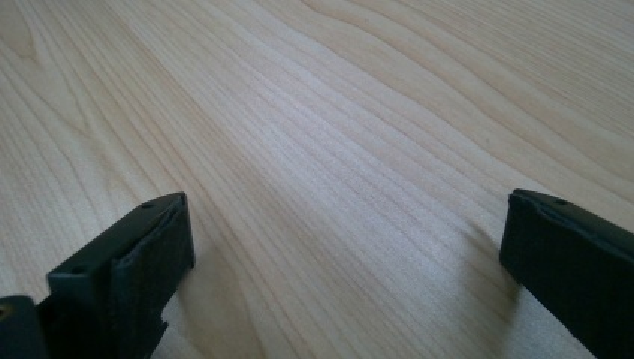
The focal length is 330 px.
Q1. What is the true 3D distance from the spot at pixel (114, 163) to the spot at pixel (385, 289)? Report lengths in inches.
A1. 3.9 in.

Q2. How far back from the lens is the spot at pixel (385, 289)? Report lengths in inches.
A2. 3.6 in.

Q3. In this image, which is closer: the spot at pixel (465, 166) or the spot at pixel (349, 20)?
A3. The spot at pixel (465, 166).

